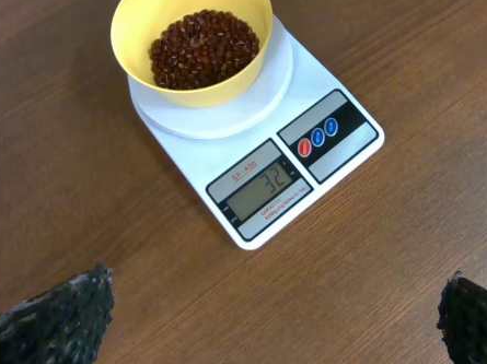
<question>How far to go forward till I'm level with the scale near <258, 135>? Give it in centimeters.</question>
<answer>about 20.6 cm</answer>
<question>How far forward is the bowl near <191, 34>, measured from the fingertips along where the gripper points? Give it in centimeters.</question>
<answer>about 25.1 cm</answer>
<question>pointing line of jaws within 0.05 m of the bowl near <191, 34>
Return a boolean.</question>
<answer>false</answer>
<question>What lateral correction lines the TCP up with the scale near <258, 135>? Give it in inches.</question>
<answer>left by 0.7 in</answer>
